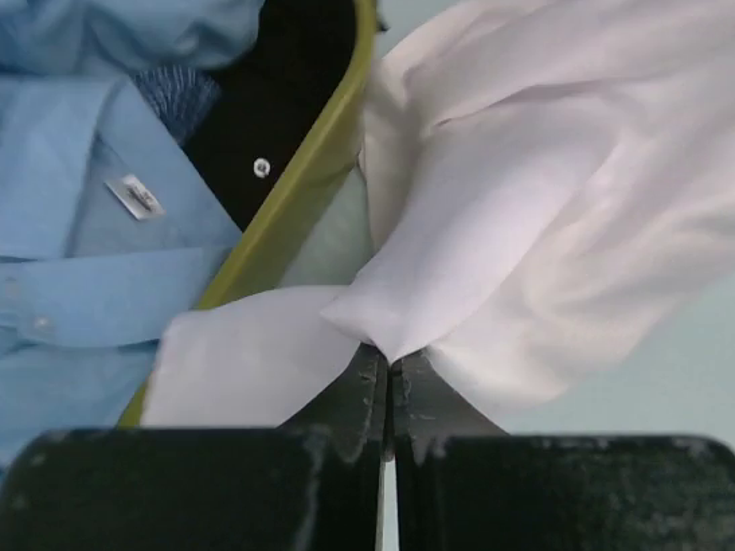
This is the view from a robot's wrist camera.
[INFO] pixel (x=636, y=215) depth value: 21.4 cm
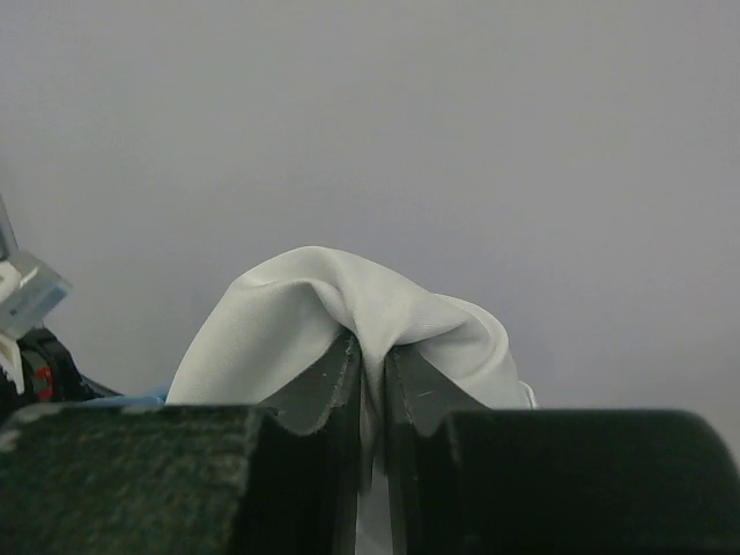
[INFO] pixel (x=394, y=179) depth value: 29.6 cm
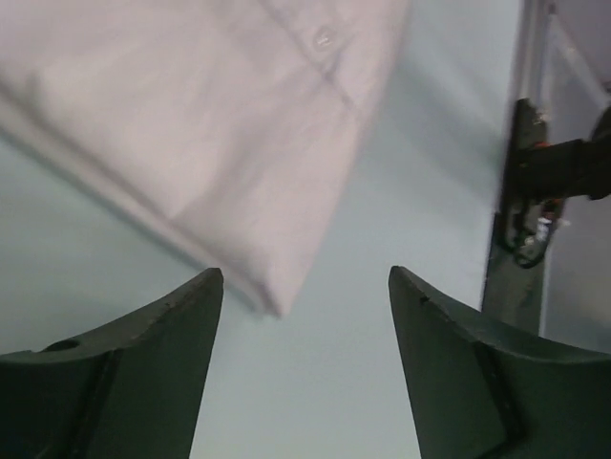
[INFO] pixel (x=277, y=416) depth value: 23.8 cm
